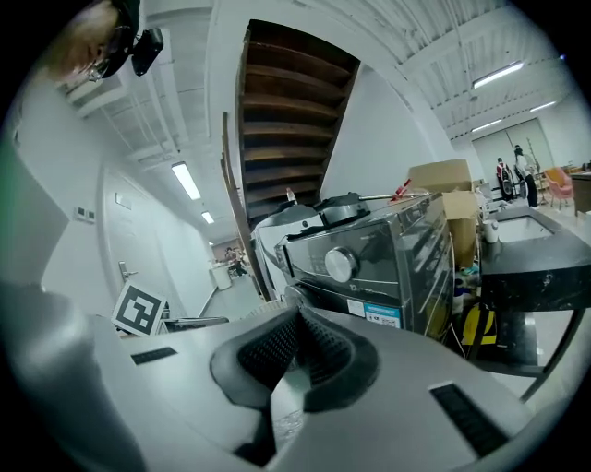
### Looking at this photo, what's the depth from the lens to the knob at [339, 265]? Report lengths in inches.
10.0 in.

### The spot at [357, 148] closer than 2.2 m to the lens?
Yes.

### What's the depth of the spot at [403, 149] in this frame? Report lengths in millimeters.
1142 mm.

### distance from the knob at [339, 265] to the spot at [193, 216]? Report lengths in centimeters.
497.3 cm.

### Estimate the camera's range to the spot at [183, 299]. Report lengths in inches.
71.1 in.

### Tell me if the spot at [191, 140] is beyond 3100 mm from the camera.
No.

